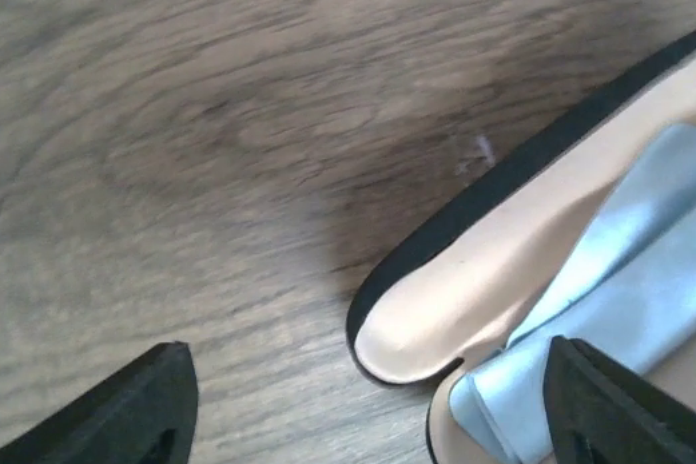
forward gap from the fingertips along the approach axis to the light blue cloth @ column 663, row 253 ... 6.7 cm
the light blue cloth @ column 663, row 253 left or right of hand ... right
